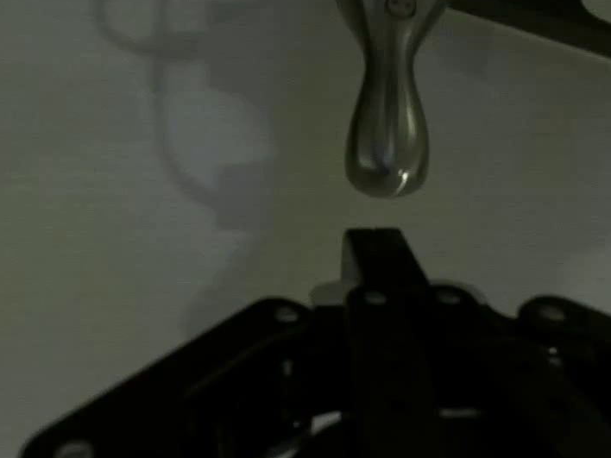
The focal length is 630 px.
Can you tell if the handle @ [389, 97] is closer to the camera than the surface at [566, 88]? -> yes
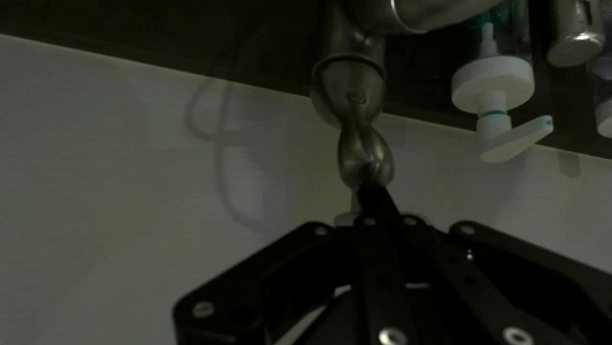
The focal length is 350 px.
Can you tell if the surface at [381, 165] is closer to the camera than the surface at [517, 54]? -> yes
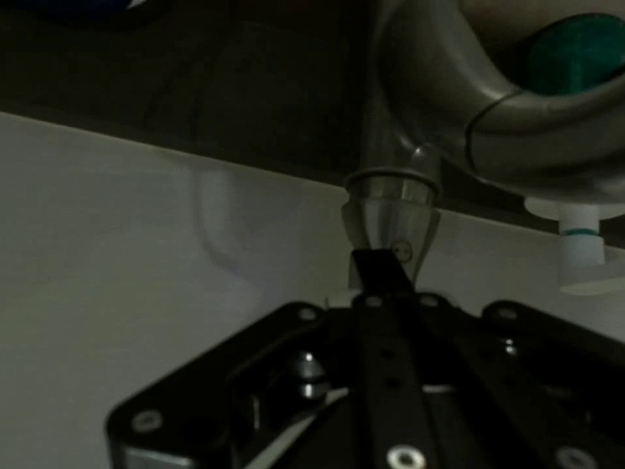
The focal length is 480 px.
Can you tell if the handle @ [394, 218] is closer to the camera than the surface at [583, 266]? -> yes
